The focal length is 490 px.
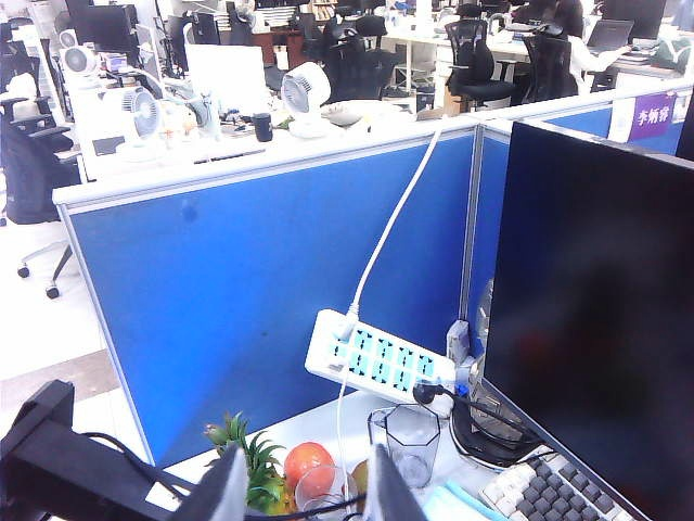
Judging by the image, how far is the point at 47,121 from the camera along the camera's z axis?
2873mm

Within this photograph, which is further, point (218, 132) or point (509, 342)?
point (218, 132)

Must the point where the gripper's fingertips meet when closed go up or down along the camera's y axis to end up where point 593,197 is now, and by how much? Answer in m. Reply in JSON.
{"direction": "up", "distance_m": 0.091}

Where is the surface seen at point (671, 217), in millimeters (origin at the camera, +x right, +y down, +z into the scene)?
(244, -32, 379)

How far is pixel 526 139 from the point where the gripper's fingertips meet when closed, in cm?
45.2

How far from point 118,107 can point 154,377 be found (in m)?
1.860

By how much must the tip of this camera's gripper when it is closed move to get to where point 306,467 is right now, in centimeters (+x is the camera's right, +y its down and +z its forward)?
(-5.7, 25.3, 59.5)

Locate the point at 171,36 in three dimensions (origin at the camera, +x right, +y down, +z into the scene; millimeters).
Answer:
(-1186, -1453, 3239)

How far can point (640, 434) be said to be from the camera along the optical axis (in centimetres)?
47.2

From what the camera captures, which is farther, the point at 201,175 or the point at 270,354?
the point at 270,354

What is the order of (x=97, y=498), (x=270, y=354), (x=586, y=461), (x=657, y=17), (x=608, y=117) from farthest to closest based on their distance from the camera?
(x=657, y=17), (x=608, y=117), (x=270, y=354), (x=586, y=461), (x=97, y=498)

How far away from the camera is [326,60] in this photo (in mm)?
3598

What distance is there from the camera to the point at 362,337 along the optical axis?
79.0 cm

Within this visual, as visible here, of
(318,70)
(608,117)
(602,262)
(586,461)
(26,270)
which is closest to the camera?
(602,262)

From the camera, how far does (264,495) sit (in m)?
0.591

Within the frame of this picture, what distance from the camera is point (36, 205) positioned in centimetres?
239.5

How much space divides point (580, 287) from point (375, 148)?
0.336m

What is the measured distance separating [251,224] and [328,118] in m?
1.936

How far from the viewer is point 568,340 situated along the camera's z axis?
514mm

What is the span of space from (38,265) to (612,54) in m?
4.032

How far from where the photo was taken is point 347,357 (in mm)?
764

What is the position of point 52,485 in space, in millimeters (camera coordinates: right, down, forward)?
(-198, 149, 324)

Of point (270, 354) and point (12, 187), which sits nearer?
point (270, 354)

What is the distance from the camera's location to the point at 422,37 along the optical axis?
13.960 ft

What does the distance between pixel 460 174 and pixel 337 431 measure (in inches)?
18.14

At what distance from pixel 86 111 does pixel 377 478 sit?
103.57 inches

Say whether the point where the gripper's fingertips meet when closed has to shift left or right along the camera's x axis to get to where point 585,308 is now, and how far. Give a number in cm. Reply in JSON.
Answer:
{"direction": "right", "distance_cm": 23.4}
